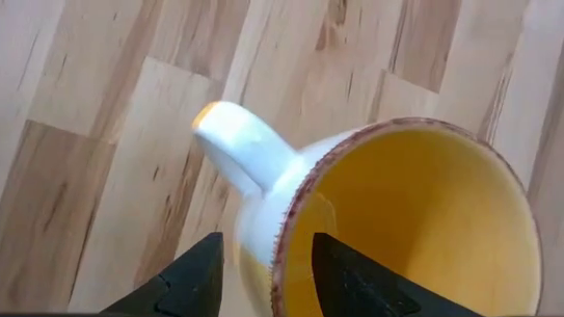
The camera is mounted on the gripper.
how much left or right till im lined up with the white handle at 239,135 0.4 in to the left
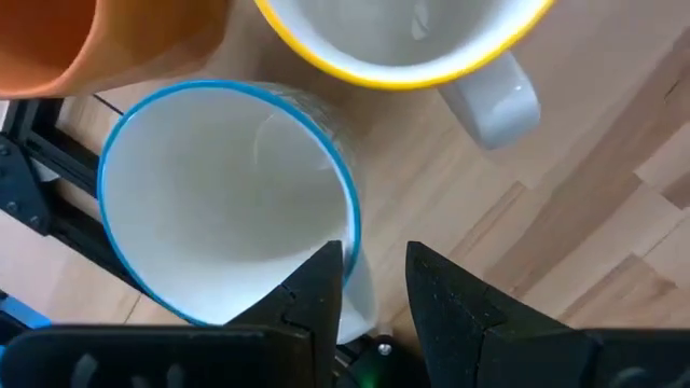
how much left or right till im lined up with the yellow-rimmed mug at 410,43 0.9 in to the right
